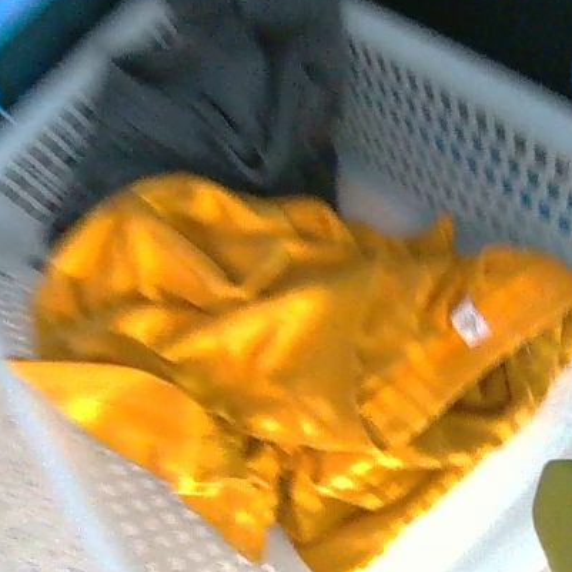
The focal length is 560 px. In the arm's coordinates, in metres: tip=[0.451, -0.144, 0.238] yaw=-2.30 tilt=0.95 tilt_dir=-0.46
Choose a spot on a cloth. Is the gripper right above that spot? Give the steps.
Cloth: pixel (264, 348)
Where the gripper would land: (403, 525)
Offset right in the image ~ -0.042 m
Offset up in the image ~ 0.068 m
Image right, in the arm's axes = (cos(yaw), sin(yaw)) = (cos(-2.30), sin(-2.30)) = (-0.666, -0.746)
Image up, in the arm's axes = (-sin(yaw), cos(yaw)) = (0.746, -0.666)
Move = offset right * image right + offset up * image up = -0.042 * (-0.666, -0.746) + 0.068 * (0.746, -0.666) = (0.079, -0.014) m
Target = tip + move = (0.451, -0.144) + (0.079, -0.014) = (0.530, -0.158) m
Length of the move = sqrt(0.079**2 + (-0.014)**2) = 0.080 m
Lined up (within 0.02 m)? 0.080 >= 0.02, so no
